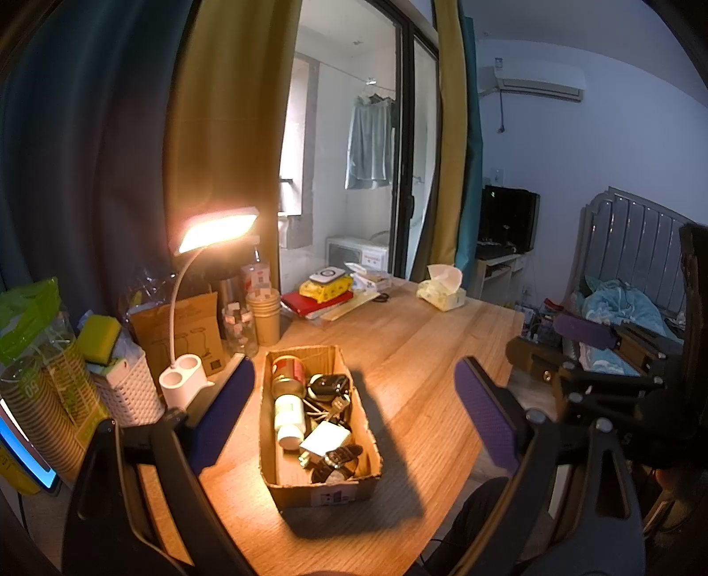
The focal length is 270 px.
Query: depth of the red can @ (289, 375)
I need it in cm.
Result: About 39.3 centimeters.
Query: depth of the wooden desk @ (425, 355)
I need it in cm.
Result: About 54.9 centimeters.
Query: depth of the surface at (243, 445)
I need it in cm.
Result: About 31.7 centimeters.
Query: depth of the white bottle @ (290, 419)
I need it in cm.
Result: About 32.8 centimeters.
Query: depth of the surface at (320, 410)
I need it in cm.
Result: About 37.9 centimeters.
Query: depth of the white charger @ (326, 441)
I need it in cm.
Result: About 30.9 centimeters.
